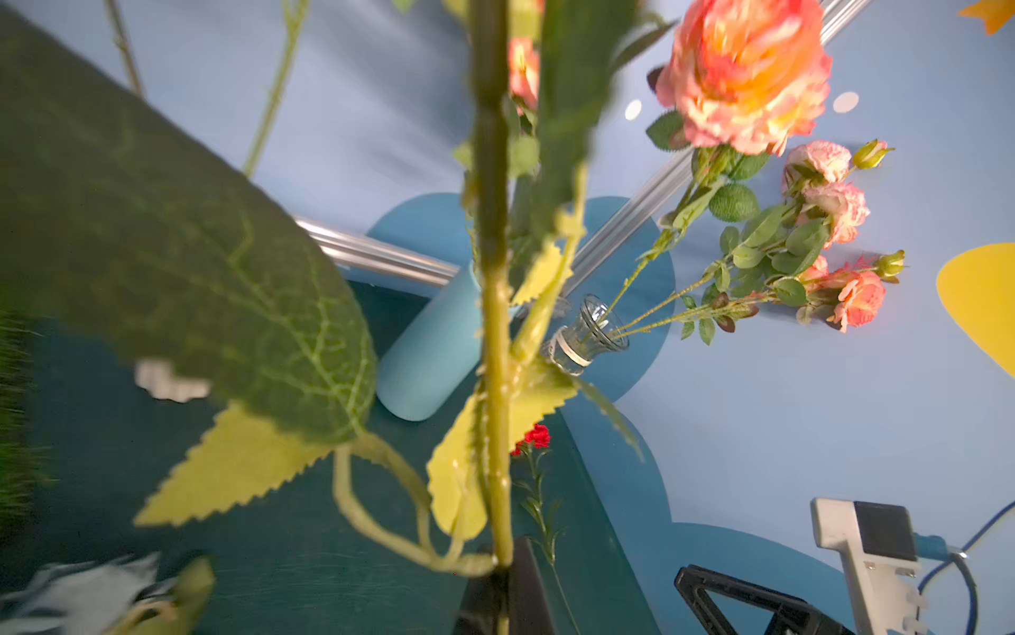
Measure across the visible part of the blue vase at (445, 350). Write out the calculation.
True size ≈ 8.5 cm
Endpoints: (412, 321), (470, 371)
Apparent size = √((470 - 412)² + (371 - 321)²) = 77 px
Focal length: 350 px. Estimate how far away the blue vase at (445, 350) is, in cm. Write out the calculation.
Distance = focal length × true size / apparent size = 350 × 8.5 / 77 = 38.6 cm
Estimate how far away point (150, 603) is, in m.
0.211
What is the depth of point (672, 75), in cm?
21.0
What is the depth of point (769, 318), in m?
0.515
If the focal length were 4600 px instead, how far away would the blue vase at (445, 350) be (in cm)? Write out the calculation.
Distance = focal length × true size / apparent size = 4600 × 8.5 / 77 = 507.8 cm
